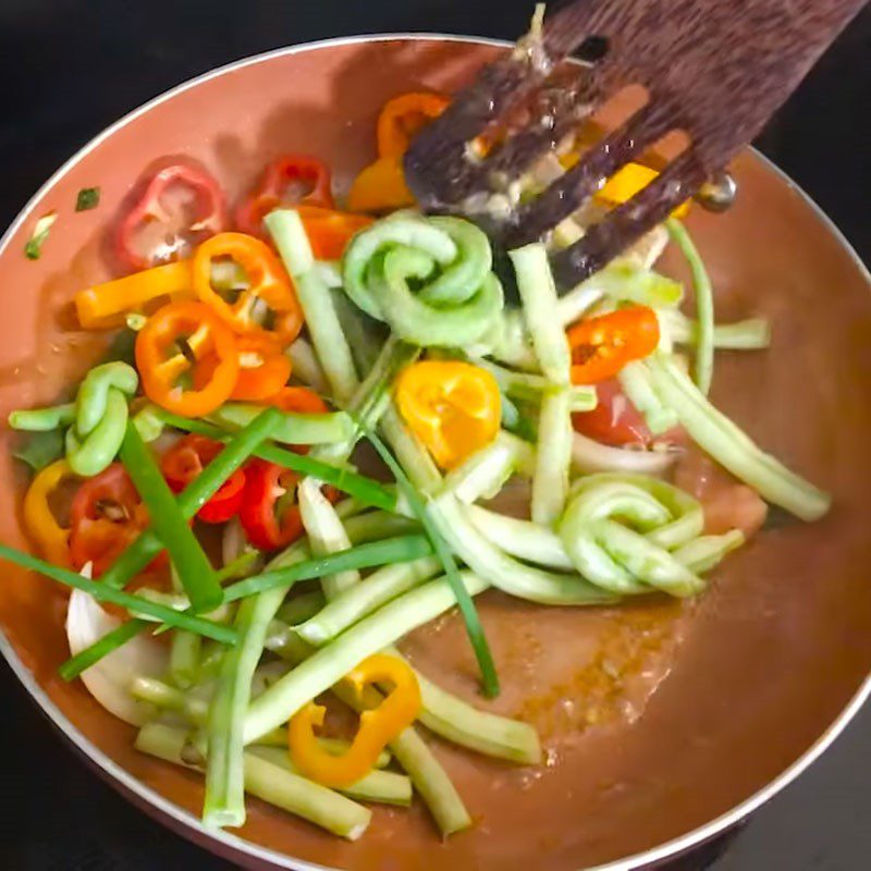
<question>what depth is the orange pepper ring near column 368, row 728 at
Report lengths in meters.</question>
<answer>Roughly 0.497 meters from the viewpoint.</answer>
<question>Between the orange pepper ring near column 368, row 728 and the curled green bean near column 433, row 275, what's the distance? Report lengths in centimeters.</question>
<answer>It comes to 13.8 centimeters.</answer>
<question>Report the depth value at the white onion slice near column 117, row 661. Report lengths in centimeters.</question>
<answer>That's 51.1 centimeters.</answer>
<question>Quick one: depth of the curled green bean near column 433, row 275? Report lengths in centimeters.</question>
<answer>Close to 55.0 centimeters.</answer>
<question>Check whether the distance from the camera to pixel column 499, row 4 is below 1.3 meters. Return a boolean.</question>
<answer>true</answer>
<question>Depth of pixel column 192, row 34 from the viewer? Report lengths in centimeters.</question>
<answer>Its depth is about 64.6 centimeters.</answer>
